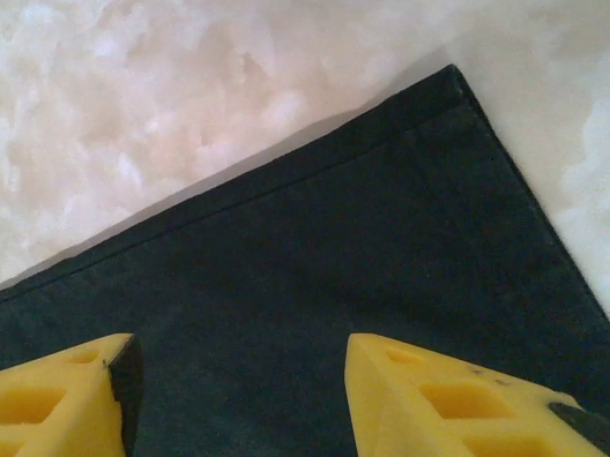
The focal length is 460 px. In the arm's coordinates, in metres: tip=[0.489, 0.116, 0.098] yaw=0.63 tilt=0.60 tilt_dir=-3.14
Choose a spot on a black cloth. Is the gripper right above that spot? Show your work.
Black cloth: pixel (400, 226)
Where the gripper would land: (350, 259)
Gap right in the picture ≈ 0.016 m
Gap up in the picture ≈ 0.014 m
Picture right, in the arm's axes = (cos(yaw), sin(yaw)) = (cos(0.63), sin(0.63)) = (0.808, 0.589)
Picture up, in the arm's axes = (-sin(yaw), cos(yaw)) = (-0.589, 0.808)
Move = gap right * picture right + gap up * picture up = 0.016 * (0.808, 0.589) + 0.014 * (-0.589, 0.808) = (0.005, 0.021) m
Target = tip + move = (0.489, 0.116) + (0.005, 0.021) = (0.494, 0.137) m
Length of the move = sqrt(0.005^2 + 0.021^2) = 0.022 m
Lined up (within 0.02 m)? 0.022 >= 0.02, so no
